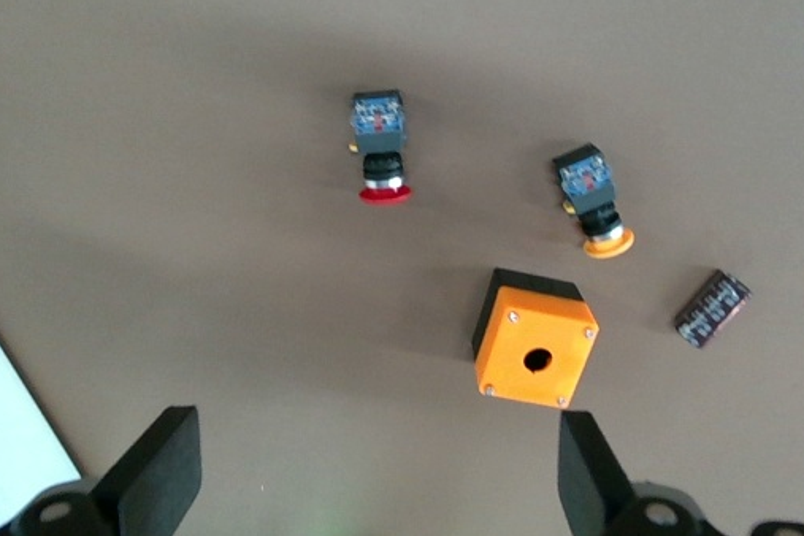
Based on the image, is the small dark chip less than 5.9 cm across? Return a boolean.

true

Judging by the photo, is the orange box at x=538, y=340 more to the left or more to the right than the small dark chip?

left

